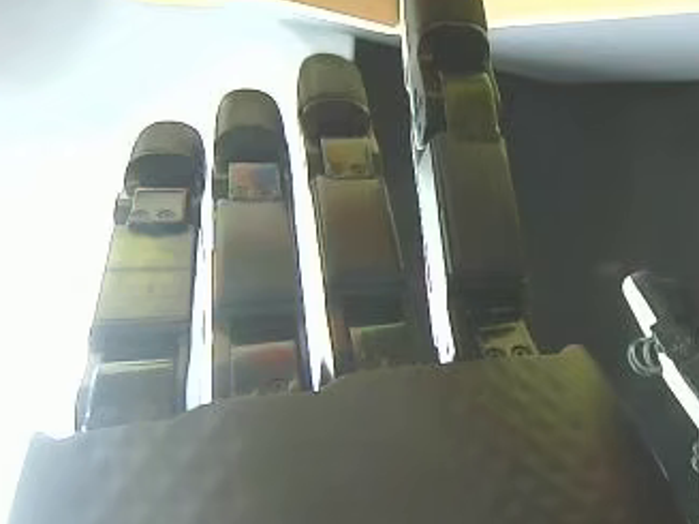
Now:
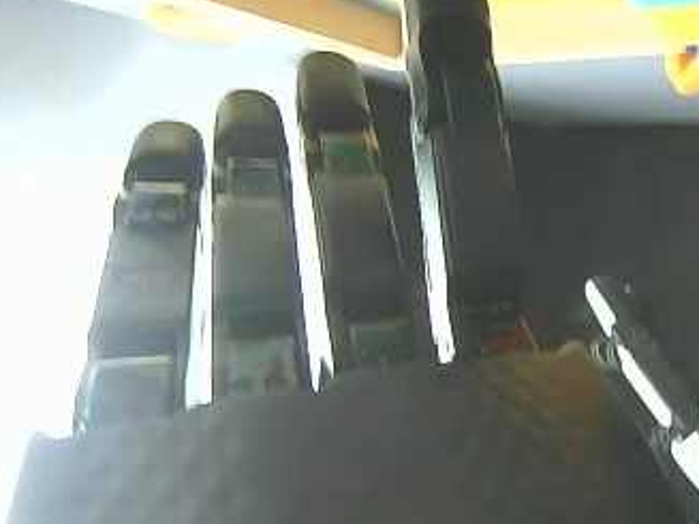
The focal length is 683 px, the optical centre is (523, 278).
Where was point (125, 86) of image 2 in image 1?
[101, 59]
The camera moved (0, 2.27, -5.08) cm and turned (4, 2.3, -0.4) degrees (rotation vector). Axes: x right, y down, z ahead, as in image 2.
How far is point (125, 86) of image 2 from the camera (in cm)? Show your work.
Match in image 1: (101, 59)
Lens distortion: too large to triangulate
Depth by eye ~ 43.1 cm
